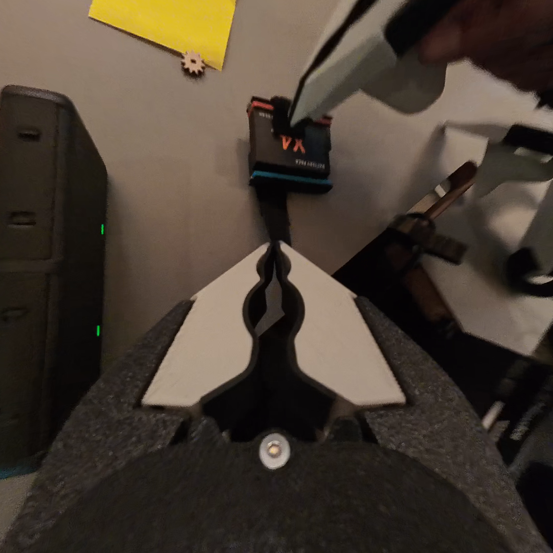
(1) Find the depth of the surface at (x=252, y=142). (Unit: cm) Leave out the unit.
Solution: 16.6
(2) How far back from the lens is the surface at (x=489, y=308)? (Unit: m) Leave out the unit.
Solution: 0.247
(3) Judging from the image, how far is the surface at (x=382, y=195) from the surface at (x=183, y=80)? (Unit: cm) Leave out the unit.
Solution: 16.1
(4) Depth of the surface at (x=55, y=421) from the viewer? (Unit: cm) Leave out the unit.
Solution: 9.3
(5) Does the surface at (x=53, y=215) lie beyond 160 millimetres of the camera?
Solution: no
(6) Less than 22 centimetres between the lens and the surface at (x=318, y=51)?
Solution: yes
